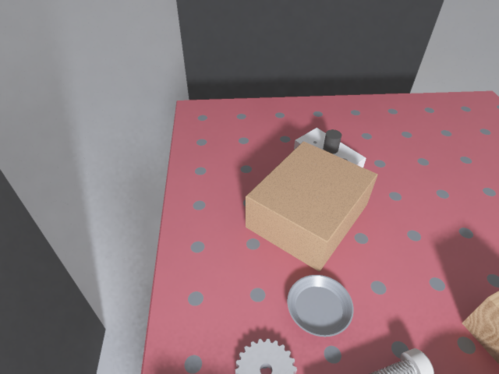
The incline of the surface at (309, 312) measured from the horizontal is 0 deg.
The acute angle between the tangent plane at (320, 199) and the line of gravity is 90 deg.
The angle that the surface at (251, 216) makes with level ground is 90 deg.
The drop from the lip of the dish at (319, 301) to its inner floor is 0.7cm.
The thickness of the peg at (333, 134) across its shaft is 2.0cm.
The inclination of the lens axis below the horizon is 46 deg.
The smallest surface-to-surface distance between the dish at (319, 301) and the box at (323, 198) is 0.9cm.
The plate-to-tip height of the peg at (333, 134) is 2.4cm.
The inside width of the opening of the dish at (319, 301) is 5.7cm.
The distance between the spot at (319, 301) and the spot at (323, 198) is 9.9cm.
